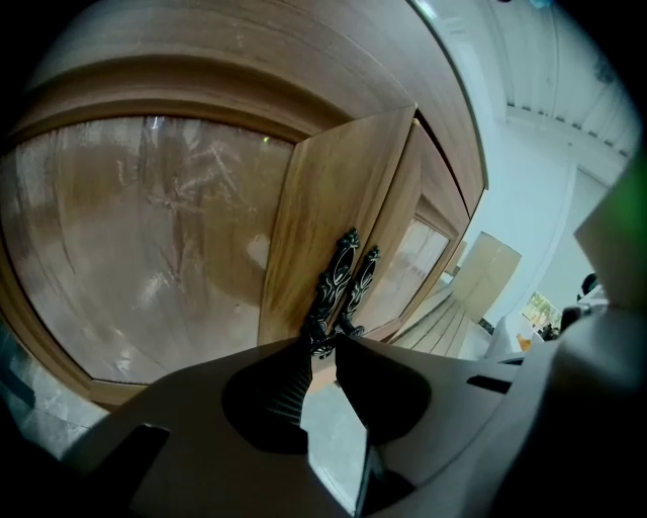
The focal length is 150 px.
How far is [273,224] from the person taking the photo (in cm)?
8.0

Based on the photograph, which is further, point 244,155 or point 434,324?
point 434,324

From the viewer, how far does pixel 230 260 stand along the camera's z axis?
77 millimetres

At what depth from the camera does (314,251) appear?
9.9 centimetres

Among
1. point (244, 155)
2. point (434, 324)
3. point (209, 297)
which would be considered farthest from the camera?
point (434, 324)

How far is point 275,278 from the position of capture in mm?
97

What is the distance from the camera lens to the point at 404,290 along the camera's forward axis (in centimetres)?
20.0

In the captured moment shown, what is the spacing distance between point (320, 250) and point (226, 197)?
63 mm

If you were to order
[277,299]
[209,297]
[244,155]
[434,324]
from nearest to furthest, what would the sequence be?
[244,155] → [209,297] → [277,299] → [434,324]

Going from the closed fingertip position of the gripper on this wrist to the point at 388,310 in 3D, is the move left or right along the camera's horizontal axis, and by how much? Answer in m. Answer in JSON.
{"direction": "right", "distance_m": 0.088}

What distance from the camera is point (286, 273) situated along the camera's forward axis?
98 millimetres

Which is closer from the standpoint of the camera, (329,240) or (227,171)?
(227,171)

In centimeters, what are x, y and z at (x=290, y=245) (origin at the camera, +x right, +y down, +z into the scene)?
(-1.9, -1.0, 9.1)

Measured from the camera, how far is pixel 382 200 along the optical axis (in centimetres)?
10.3

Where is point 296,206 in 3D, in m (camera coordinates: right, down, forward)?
(-0.014, -0.031, 0.081)

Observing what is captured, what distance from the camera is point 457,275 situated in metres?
1.58

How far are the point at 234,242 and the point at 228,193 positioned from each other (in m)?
0.03

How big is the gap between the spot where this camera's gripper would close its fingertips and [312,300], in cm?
2.9

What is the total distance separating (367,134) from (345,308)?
12.7 centimetres

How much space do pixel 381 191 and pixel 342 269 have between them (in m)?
0.06

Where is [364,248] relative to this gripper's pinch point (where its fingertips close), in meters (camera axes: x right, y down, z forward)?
(0.024, -0.064, 0.004)

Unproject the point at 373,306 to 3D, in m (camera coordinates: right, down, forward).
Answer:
(0.060, 0.051, 0.169)

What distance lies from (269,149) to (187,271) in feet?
0.25

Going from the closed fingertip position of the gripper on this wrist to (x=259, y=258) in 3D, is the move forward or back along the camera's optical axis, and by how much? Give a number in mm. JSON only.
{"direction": "back", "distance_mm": 25}

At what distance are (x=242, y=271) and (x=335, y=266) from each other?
2.38 inches

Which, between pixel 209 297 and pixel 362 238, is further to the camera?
pixel 362 238

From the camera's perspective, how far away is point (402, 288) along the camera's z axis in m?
0.19
